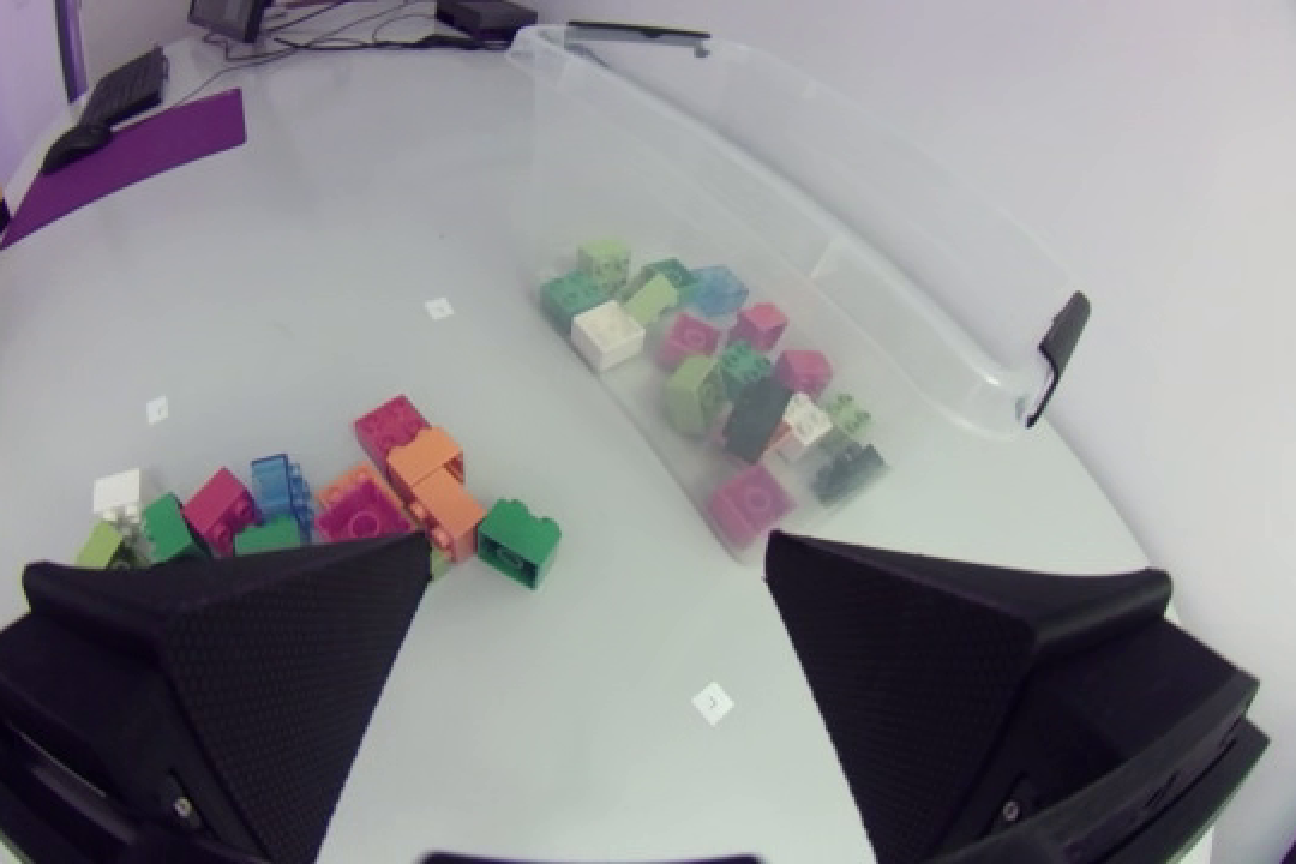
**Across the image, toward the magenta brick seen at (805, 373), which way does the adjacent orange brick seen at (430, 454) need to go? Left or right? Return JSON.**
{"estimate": "right"}

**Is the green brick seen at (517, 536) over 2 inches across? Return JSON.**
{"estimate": false}

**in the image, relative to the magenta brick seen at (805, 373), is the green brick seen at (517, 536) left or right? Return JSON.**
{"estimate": "left"}

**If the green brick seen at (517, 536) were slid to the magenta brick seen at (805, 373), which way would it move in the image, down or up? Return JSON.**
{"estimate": "up"}

